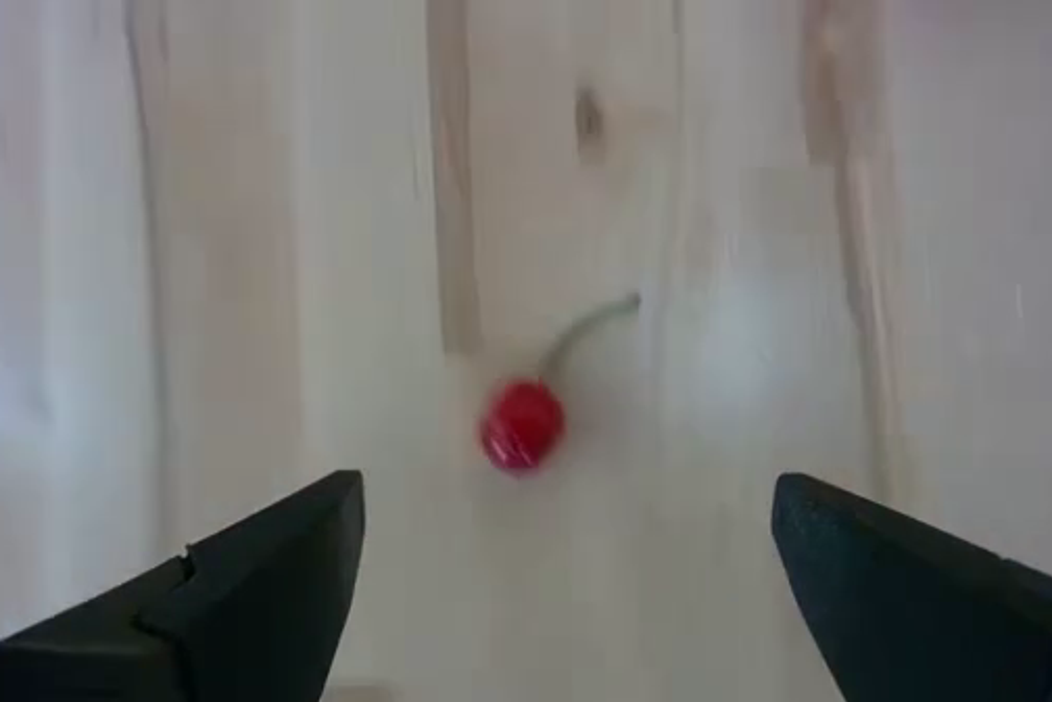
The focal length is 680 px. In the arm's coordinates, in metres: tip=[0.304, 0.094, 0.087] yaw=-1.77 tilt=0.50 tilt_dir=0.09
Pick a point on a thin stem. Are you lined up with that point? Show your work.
Thin stem: pixel (593, 320)
Spot straight below the gripper: (593, 487)
Offset right in the image ~ 0.001 m
Offset up in the image ~ 0.046 m
Image right, in the arm's axes = (cos(yaw), sin(yaw)) = (cos(-1.77), sin(-1.77)) = (-0.198, -0.980)
Image up, in the arm's axes = (-sin(yaw), cos(yaw)) = (0.980, -0.198)
Move = offset right * image right + offset up * image up = 0.001 * (-0.198, -0.980) + 0.046 * (0.980, -0.198) = (0.045, -0.010) m
New position = tip + move = (0.304, 0.094) + (0.045, -0.010) = (0.349, 0.084) m
Length of the move = sqrt(0.045**2 + (-0.010)**2) = 0.046 m
Lined up (within 0.02 m)? 0.046 >= 0.02, so no
